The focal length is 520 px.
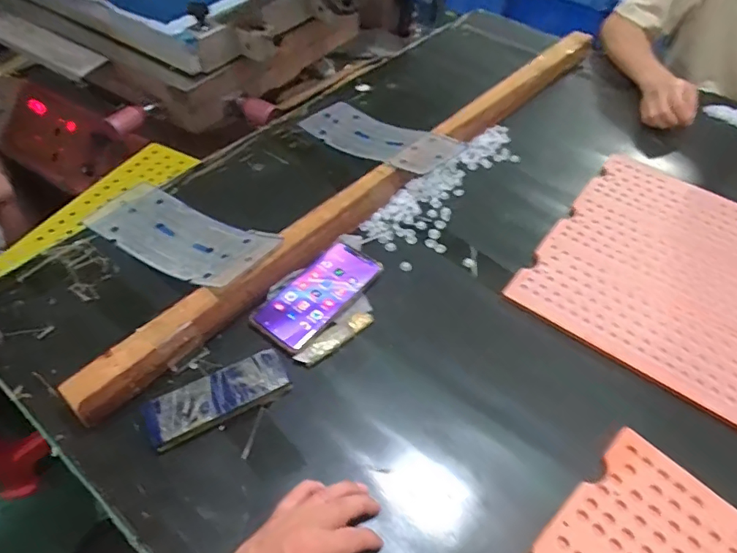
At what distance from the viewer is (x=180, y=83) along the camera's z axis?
96.7 cm

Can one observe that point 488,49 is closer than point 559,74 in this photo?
No

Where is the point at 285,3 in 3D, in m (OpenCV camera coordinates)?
(-0.141, -0.465, 0.886)

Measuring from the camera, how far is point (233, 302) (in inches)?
23.51

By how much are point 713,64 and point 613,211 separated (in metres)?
0.55

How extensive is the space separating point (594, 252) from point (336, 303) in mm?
353

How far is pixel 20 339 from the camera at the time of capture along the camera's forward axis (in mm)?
576

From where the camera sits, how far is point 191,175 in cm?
78.2

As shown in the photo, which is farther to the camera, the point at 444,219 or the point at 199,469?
the point at 444,219

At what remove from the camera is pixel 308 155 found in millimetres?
845

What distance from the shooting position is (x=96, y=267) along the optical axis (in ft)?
2.15

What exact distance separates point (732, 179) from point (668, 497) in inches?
27.88

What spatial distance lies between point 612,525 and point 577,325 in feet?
0.73

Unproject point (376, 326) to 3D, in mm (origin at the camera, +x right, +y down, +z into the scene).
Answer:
(9, 59, 615)

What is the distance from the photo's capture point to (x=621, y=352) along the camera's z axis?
593 mm

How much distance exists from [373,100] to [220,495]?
682mm

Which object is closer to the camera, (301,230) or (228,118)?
(301,230)

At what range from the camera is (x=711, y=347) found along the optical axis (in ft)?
1.96

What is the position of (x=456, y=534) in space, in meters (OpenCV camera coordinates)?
(0.082, 0.240, 0.484)

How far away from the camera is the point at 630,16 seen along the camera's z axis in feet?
3.27

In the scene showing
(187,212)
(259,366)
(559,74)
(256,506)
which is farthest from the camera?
(559,74)

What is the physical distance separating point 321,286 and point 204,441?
0.22 metres

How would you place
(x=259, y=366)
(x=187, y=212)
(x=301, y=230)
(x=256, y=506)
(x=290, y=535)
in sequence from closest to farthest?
(x=290, y=535)
(x=256, y=506)
(x=259, y=366)
(x=301, y=230)
(x=187, y=212)
